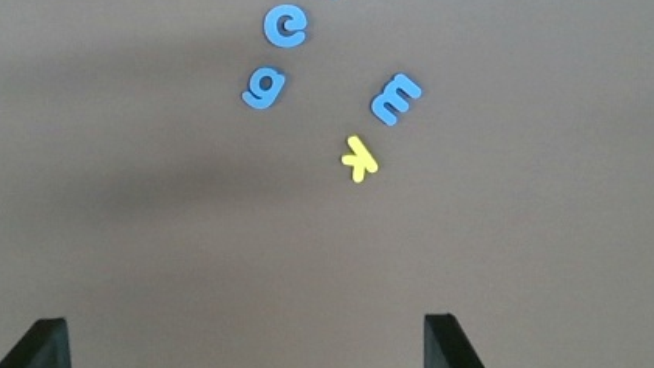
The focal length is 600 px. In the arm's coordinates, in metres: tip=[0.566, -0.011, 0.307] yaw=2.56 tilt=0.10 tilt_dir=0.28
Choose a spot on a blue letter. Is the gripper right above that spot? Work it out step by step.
Blue letter: pixel (261, 95)
Going straight down, the gripper lands at: (296, 105)
Error right in the picture ≈ -0.026 m
Error up in the picture ≈ 0.009 m
Picture right, in the arm's axes = (cos(yaw), sin(yaw)) = (cos(2.56), sin(2.56)) = (-0.836, 0.549)
Picture up, in the arm's axes = (-sin(yaw), cos(yaw)) = (-0.549, -0.836)
Move = error right · picture right + error up · picture up = -0.026 · (-0.836, 0.549) + 0.009 · (-0.549, -0.836) = (0.017, -0.022) m
Target = tip + move = (0.566, -0.011) + (0.017, -0.022) = (0.583, -0.033) m
Length of the move = √(0.017² + (-0.022)²) = 0.028 m
Lined up (within 0.02 m)? 0.028 ≥ 0.02, so no
